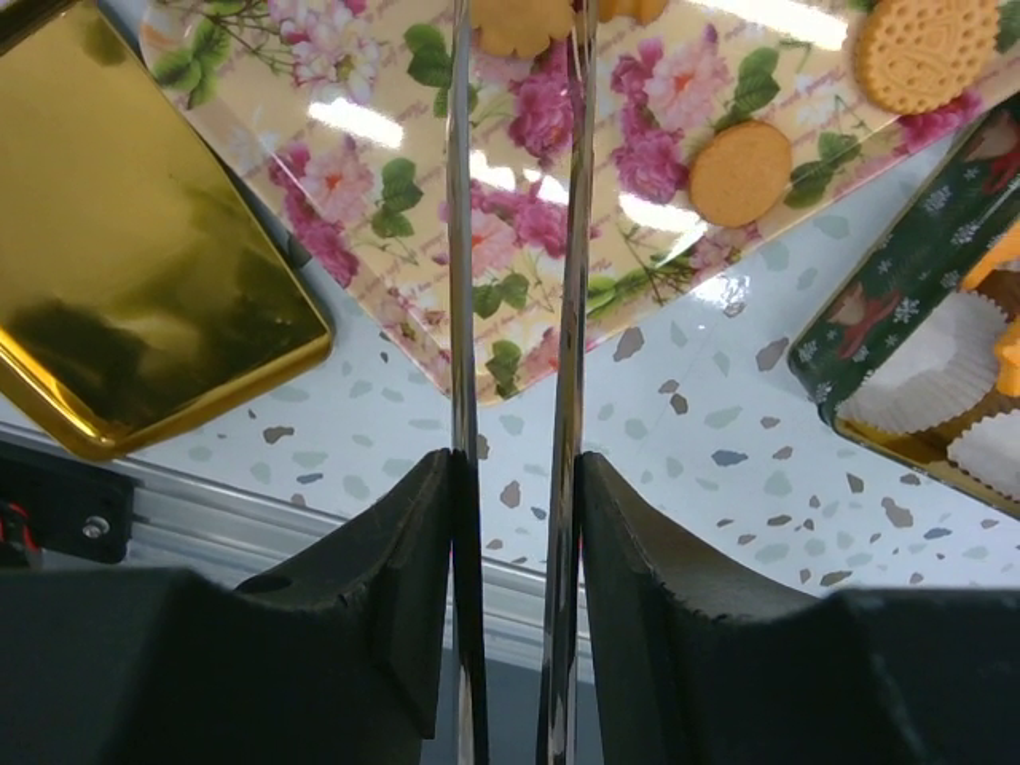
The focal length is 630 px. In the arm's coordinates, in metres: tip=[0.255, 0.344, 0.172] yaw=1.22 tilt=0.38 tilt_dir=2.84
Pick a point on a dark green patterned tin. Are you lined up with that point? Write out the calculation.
Dark green patterned tin: at (869, 311)
Going straight down, the gripper lands at: (526, 267)
Offset right in the image: about 0.150 m
Offset up in the image: about -0.010 m
Image right, in the arm's axes = (cos(yaw), sin(yaw)) = (cos(1.22), sin(1.22)) = (0.344, 0.939)
Image up, in the arm's axes = (-sin(yaw), cos(yaw)) = (-0.939, 0.344)
Move = offset right * image right + offset up * image up = 0.150 * (0.344, 0.939) + (-0.010) * (-0.939, 0.344) = (0.061, 0.137) m
Goal = tip + move = (0.255, 0.344) + (0.061, 0.137) = (0.316, 0.481) m
Length of the move = sqrt(0.061^2 + 0.137^2) = 0.150 m
Lined up (within 0.02 m)? 0.150 >= 0.02, so no
